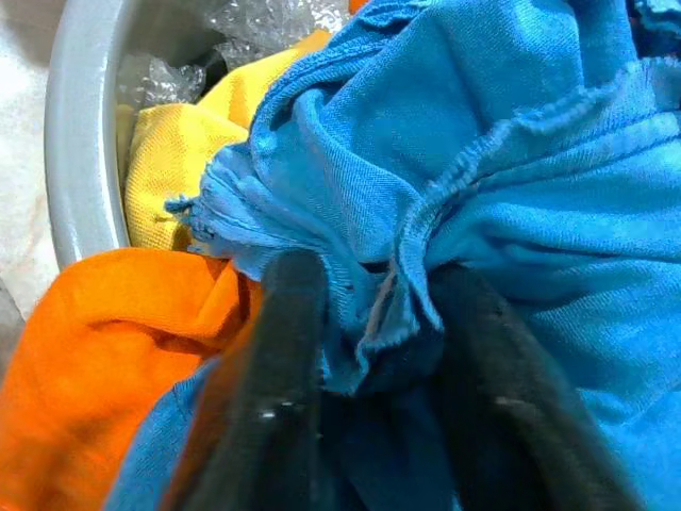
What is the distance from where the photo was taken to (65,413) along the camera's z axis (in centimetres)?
9.7

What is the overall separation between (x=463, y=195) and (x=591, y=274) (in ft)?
0.093

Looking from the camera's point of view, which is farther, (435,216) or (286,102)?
(286,102)

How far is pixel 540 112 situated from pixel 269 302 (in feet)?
0.197

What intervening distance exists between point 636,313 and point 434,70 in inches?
2.46

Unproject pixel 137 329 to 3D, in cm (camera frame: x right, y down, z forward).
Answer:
(-5.0, 1.8, 10.3)

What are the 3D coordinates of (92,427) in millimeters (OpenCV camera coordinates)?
(-58, 40, 98)

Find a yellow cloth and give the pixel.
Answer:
(171, 149)

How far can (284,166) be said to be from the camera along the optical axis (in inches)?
4.15

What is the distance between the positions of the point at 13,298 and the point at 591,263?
2.264 feet

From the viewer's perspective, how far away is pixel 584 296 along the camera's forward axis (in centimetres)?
8.3

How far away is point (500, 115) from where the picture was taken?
8.4 cm

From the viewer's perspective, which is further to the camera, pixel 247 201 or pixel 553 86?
pixel 247 201

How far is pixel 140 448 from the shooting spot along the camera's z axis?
8.5cm

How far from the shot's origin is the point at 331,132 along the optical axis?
3.87 inches

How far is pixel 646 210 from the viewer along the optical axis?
8.0 cm

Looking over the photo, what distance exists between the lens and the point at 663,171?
0.251 ft
